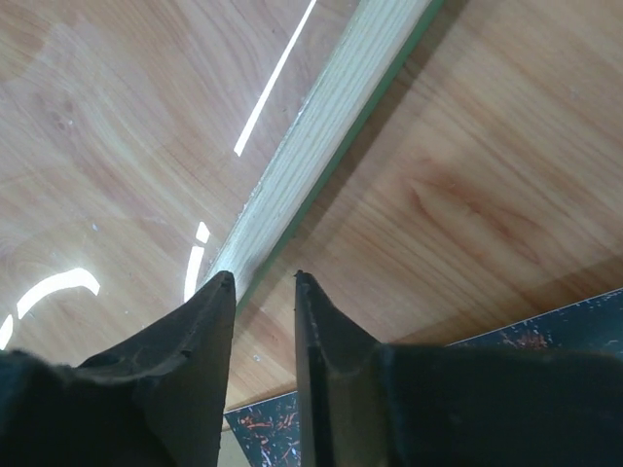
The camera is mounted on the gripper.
Need depth of the surface at (544, 167) from the camera.
1. 12.9 cm 2. 7.2 cm
1
What distance separates the surface at (108, 237) from the surface at (454, 28)?
1. 5.6 cm 2. 11.9 cm 3. 8.2 cm 4. 17.3 cm
4
As seen in the photo, which lies farther from the camera: the surface at (108, 237) or the surface at (120, 89)?
1. the surface at (120, 89) 2. the surface at (108, 237)
2
Which is further into the scene, the surface at (265, 249) or the surface at (36, 204)?
1. the surface at (36, 204) 2. the surface at (265, 249)
1
